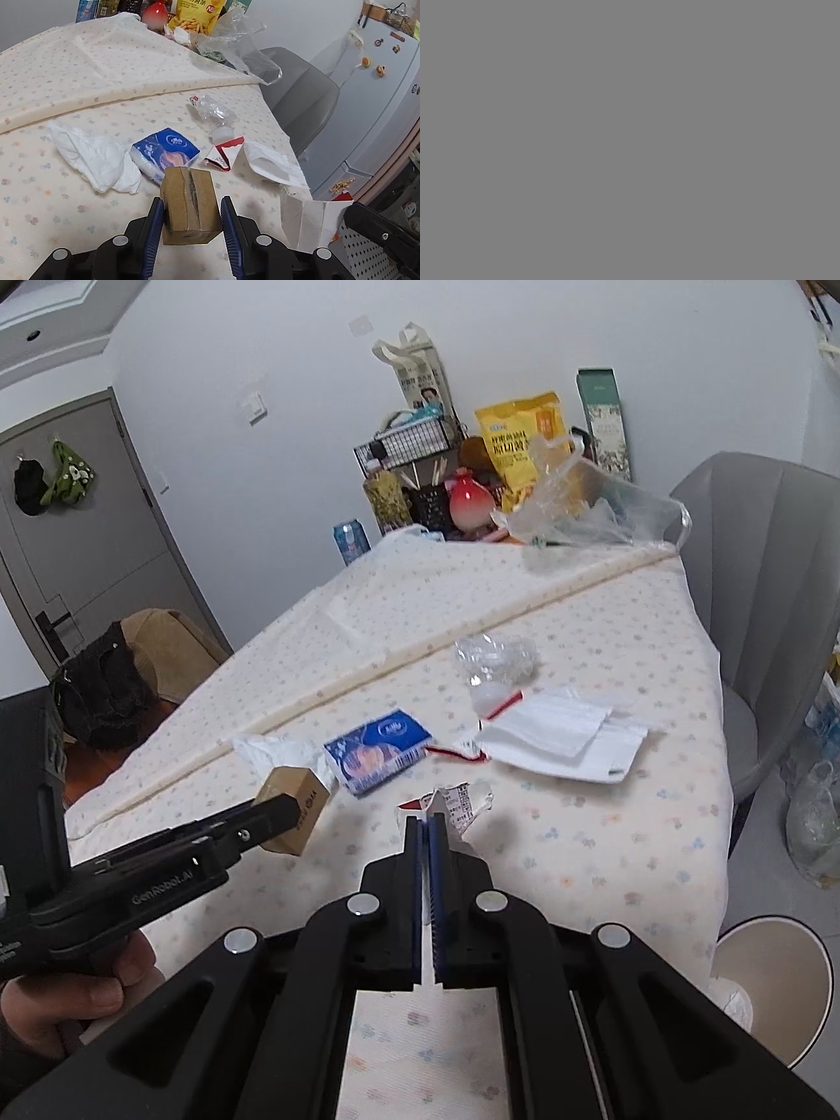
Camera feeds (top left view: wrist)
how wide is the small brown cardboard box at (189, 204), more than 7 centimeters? no
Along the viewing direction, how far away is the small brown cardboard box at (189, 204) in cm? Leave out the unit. 11.7
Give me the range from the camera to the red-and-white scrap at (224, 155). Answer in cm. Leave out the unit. 27.5
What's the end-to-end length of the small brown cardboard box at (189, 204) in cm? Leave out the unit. 5.0
